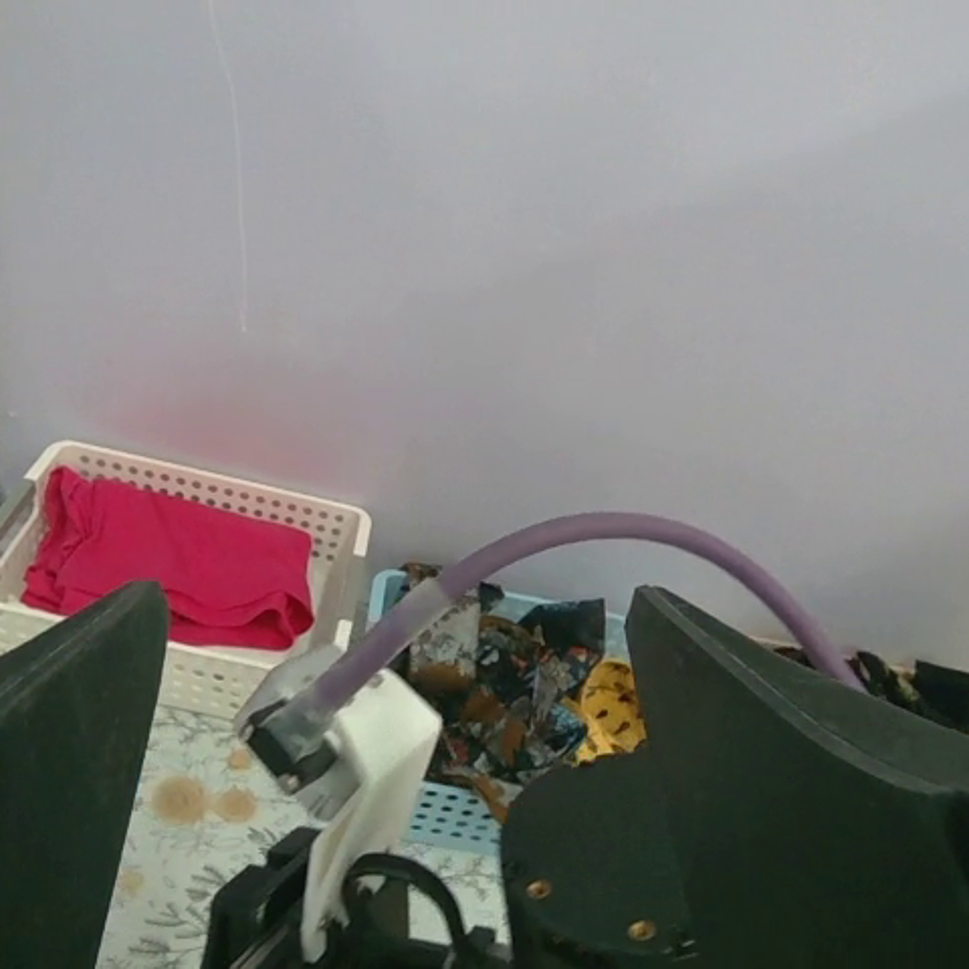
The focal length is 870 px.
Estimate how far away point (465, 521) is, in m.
0.802
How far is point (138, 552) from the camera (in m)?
0.726
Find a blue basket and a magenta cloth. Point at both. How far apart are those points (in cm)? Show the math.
Blue basket: pixel (455, 822), depth: about 61.5 cm
Magenta cloth: pixel (128, 533), depth: about 73.9 cm
Gap across the image: about 33.8 cm
Depth gap = 73.9 - 61.5 = 12.4 cm
Total distance = sqrt(gap across the image^2 + depth gap^2) = sqrt(33.8^2 + 12.4^2) = 36.0 cm
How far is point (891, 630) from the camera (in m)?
0.837
